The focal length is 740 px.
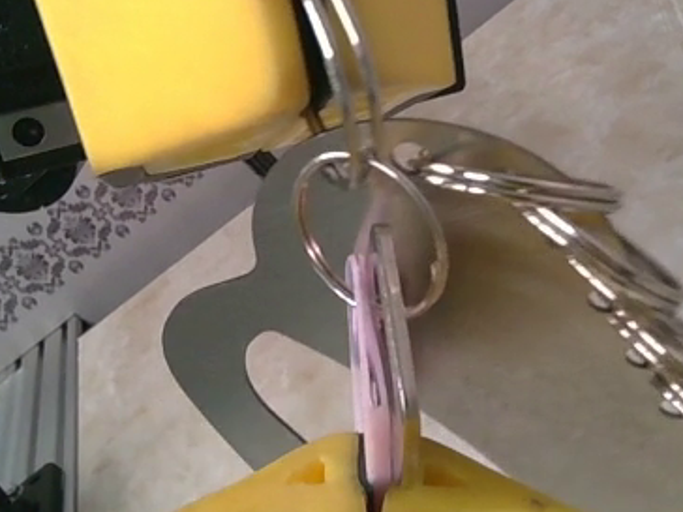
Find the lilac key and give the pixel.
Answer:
(378, 372)

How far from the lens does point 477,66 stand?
67.1cm

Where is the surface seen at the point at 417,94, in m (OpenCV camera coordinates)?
(0.009, -0.020, 0.089)

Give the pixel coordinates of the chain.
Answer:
(655, 327)

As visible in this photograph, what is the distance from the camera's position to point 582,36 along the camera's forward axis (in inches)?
23.73

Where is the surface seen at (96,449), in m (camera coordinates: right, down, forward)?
(-0.187, 0.147, 0.584)

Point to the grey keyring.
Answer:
(226, 327)

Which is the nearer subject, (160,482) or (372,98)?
(372,98)

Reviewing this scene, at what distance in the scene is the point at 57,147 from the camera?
0.494 ft

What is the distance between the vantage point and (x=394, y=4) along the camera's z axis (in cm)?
7.9

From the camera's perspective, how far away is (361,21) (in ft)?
0.241

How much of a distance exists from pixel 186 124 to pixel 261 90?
1.1cm

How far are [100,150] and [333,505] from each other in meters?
0.048

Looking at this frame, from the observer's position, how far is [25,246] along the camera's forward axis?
733mm

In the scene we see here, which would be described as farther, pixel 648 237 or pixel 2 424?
pixel 2 424

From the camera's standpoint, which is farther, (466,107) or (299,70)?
(466,107)

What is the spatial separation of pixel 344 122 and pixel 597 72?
534mm

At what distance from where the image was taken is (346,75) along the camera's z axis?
0.072 meters

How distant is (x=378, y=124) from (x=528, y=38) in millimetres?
626

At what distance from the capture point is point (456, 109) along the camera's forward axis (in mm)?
636
